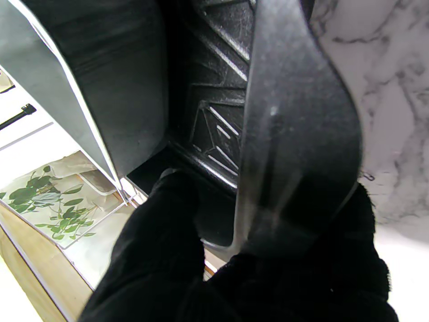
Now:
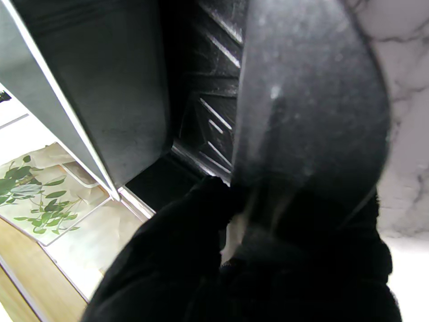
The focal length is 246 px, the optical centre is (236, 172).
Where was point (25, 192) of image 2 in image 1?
[45, 201]
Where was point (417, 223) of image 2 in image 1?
[400, 207]
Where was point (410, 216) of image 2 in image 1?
[393, 202]
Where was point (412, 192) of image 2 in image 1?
[392, 178]
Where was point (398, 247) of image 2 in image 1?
[386, 234]
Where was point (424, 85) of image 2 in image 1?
[388, 79]
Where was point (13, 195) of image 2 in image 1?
[34, 203]
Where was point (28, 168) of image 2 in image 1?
[48, 178]
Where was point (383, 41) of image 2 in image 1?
[351, 42]
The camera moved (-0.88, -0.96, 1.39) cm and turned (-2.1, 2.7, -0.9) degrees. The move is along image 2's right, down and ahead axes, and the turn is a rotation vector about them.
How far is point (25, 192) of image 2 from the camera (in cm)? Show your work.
In image 1: (45, 201)
Lens distortion: small
With the camera's turn undone = (45, 201) rotated by (2.1, -2.7, 0.9) degrees = (26, 190)
Parallax in y = 190 - 192 = -2 px, too small to triangulate
Estimated depth ≈ 80.4 cm
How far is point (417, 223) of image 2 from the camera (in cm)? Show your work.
In image 1: (400, 207)
Lens distortion: small
With the camera's turn undone = (400, 207) rotated by (2.1, -2.7, 0.9) degrees = (383, 199)
Parallax in x = 383 - 417 = -34 px
Pixels from centre = 383 - 236 = 147 px
Depth = (focal length × move right - pixels from centre × move ahead) / parallax = (246 × (-0.88) - 147 × 1.39) / (-34) = (-216.48 - 204.33) / (-34) = -420.81 / (-34) = 12.4 cm
